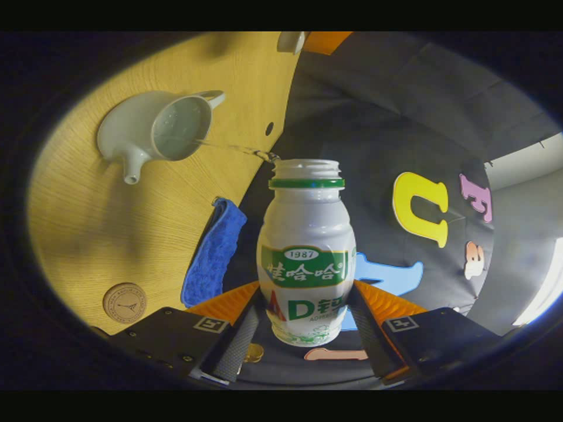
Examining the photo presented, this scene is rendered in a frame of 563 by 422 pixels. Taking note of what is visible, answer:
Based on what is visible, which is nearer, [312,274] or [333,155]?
[312,274]

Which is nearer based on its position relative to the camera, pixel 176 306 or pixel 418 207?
pixel 176 306

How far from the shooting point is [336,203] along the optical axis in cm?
10.0

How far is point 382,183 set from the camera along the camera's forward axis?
1.775ft

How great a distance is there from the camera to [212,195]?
303 millimetres

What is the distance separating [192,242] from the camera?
0.276 meters

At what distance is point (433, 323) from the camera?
5.2 cm

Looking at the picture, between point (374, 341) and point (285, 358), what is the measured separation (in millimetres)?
444

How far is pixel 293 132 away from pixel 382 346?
2.252 feet

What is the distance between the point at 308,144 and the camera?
61.8 cm

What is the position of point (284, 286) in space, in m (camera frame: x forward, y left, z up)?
(0.099, -0.001, -0.047)

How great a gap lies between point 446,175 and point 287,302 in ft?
2.702

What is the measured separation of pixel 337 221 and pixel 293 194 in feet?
0.092

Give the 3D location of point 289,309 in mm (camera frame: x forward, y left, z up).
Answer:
(102, -4, -66)

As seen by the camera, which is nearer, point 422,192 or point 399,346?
point 399,346

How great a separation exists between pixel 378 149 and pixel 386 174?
0.390 feet

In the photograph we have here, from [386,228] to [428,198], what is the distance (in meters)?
0.234

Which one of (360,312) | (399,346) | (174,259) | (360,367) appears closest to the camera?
(399,346)

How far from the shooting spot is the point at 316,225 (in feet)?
0.309

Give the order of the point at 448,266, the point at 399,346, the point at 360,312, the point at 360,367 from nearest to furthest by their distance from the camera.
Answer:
the point at 399,346 → the point at 360,312 → the point at 360,367 → the point at 448,266

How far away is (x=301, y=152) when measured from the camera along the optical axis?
608 millimetres

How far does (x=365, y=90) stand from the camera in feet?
2.035

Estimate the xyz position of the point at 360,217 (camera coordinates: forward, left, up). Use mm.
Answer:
(500, -218, -17)
